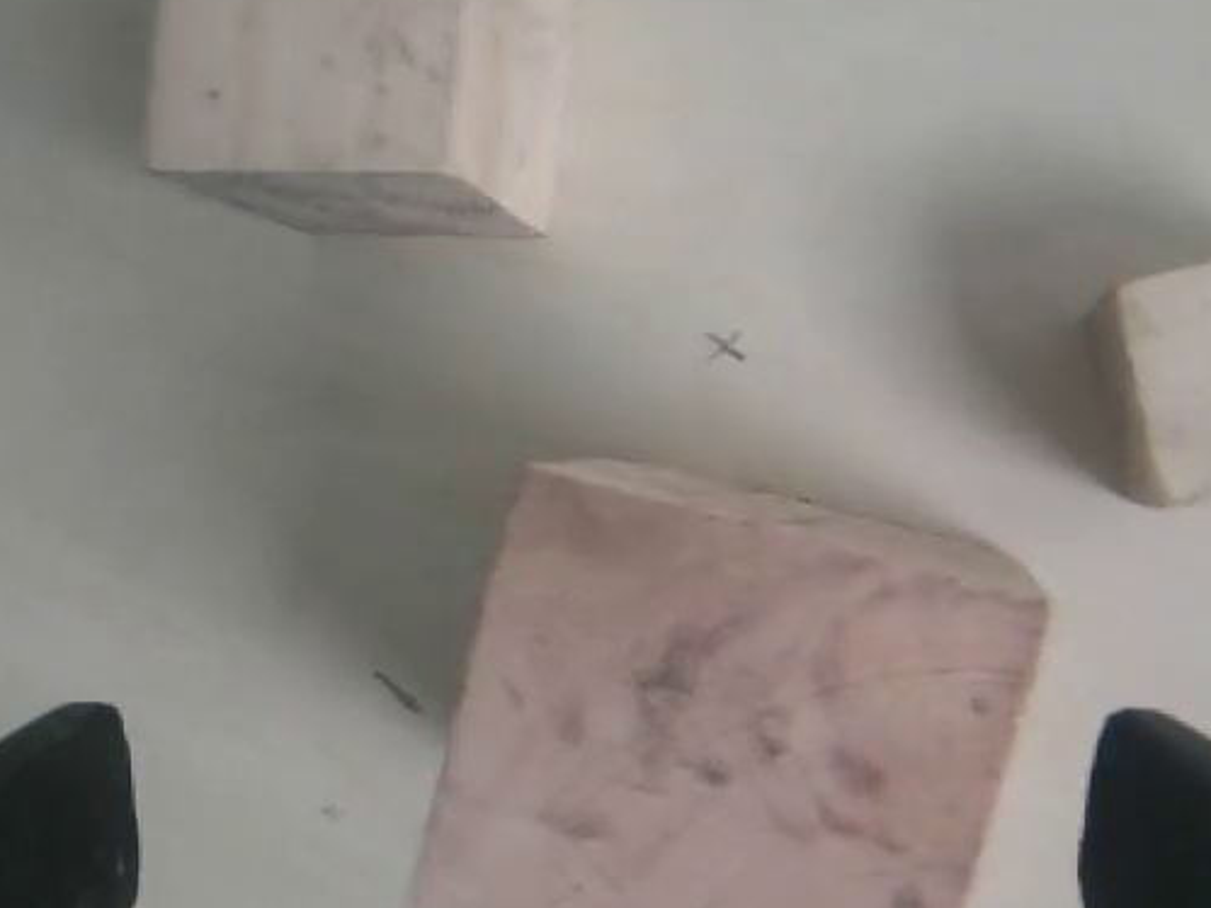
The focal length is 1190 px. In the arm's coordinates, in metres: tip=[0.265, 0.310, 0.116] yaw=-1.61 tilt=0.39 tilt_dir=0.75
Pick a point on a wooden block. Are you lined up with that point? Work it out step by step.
Wooden block: at (738, 714)
Where the gripper would land: (694, 667)
Offset right in the image ≈ 0.006 m
Offset up in the image ≈ -0.006 m
Image right, in the arm's axes = (cos(yaw), sin(yaw)) = (cos(-1.61), sin(-1.61)) = (-0.039, -0.999)
Image up, in the arm's axes = (-sin(yaw), cos(yaw)) = (0.999, -0.039)
Move = offset right × image right + offset up × image up = 0.006 × (-0.039, -0.999) + (-0.006) × (0.999, -0.039) = (-0.006, -0.006) m
New position = tip + move = (0.265, 0.310) + (-0.006, -0.006) = (0.259, 0.304) m
Length of the move = √((-0.006)² + (-0.006)²) = 0.008 m
Lined up (within 0.02 m)? 0.008 < 0.02, so yes
